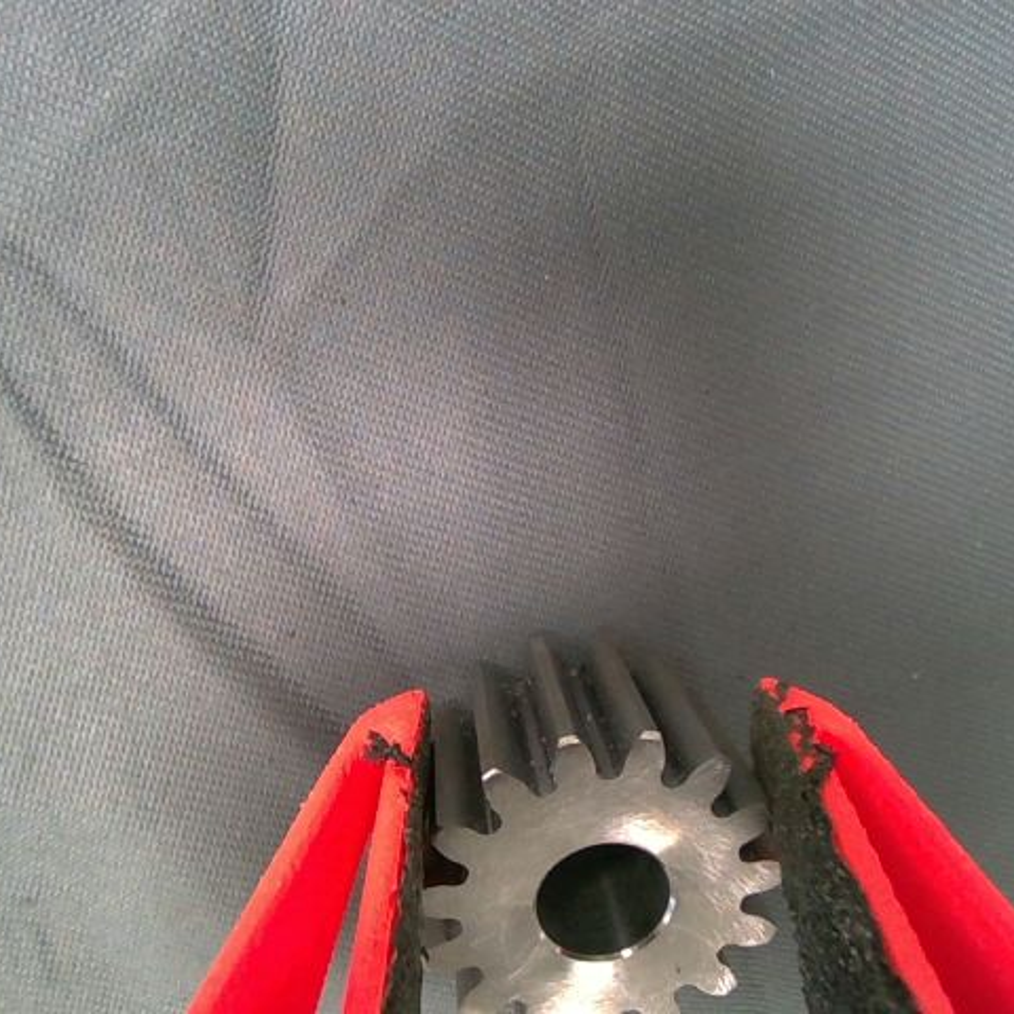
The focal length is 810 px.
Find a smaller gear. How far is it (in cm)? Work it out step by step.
Position in the image: (590, 856)
Endpoints: (438, 825), (765, 825)
Size in pixels = 765 - 438 = 327 px
True size ~ 3.4 cm
Depth = focal length * true size / size in pixels = 810 * 3.4 / 327 = 8.4 cm
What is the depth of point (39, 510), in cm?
9.5
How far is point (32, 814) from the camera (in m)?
0.10
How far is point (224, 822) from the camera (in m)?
0.11
